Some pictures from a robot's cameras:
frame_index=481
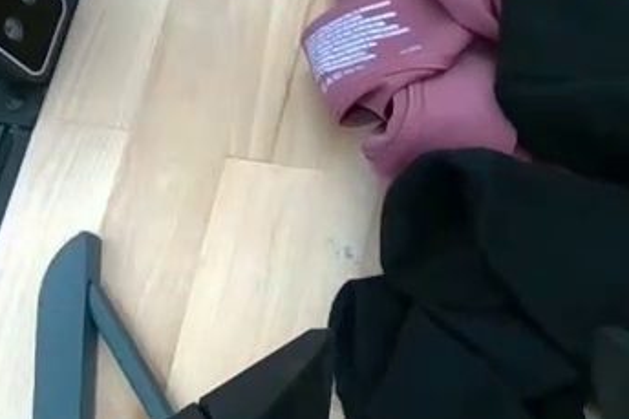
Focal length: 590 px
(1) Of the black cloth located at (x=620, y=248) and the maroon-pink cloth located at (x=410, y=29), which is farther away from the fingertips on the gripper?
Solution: The maroon-pink cloth.
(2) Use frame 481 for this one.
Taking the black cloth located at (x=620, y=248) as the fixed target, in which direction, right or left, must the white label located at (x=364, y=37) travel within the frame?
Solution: Right.
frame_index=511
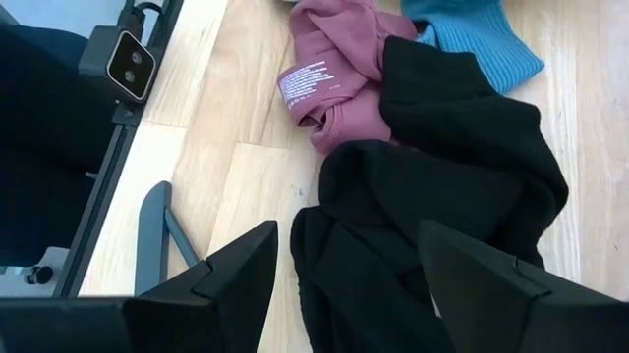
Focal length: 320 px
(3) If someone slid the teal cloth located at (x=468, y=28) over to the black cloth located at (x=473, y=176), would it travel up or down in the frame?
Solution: Down.
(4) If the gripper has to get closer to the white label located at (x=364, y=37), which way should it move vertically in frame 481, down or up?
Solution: Up.
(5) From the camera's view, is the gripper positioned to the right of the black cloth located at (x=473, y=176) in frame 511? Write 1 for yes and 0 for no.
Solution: 0
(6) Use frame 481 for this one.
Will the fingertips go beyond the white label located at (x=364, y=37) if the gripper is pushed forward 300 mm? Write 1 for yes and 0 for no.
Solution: 1
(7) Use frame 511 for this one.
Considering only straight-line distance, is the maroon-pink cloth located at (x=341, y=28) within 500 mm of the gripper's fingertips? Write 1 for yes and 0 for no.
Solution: 1
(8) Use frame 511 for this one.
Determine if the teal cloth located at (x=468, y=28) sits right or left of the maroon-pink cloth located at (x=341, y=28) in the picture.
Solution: Right.
